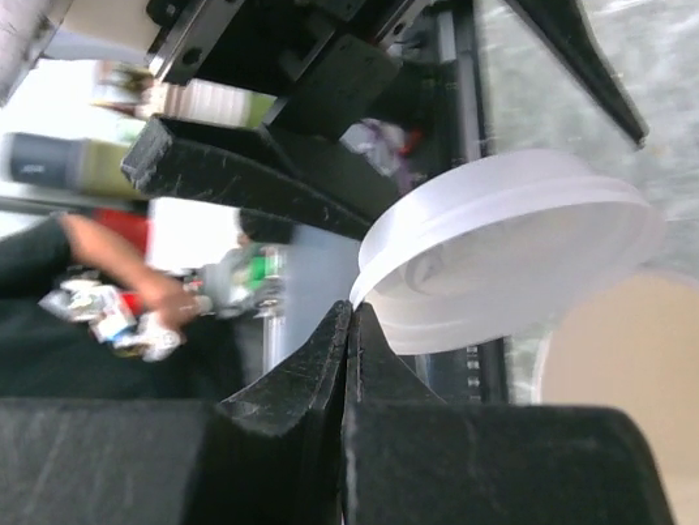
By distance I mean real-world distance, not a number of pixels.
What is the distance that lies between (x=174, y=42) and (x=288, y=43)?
0.145ft

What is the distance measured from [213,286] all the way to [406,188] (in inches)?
28.43

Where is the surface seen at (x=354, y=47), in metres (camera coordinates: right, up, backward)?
(0.002, 0.071, -0.167)

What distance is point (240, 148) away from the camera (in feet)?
0.484

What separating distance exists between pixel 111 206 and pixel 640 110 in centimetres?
257.7

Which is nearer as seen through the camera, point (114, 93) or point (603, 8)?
point (603, 8)

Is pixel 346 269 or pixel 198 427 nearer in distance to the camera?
pixel 198 427

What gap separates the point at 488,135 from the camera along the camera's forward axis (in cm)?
41.4

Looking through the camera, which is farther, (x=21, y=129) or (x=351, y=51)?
(x=21, y=129)

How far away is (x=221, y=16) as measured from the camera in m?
0.128

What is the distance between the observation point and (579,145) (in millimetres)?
325

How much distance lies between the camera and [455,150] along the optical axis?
45.4cm

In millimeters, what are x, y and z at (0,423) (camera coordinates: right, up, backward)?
(-23, -10, -34)

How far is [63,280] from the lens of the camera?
107.5 centimetres

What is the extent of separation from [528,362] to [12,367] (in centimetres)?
94.6

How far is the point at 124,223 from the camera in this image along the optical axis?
2.392 metres

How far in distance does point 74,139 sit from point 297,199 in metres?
2.533

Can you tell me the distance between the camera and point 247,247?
108.4 cm

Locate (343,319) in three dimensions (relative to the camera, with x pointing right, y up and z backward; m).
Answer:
(-0.001, -0.014, -0.127)

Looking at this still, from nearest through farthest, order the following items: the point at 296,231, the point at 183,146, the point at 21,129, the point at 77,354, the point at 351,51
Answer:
the point at 183,146
the point at 351,51
the point at 296,231
the point at 77,354
the point at 21,129

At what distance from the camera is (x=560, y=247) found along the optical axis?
0.483 ft

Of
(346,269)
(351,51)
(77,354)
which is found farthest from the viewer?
(77,354)

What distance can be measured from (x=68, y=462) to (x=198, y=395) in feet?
3.662
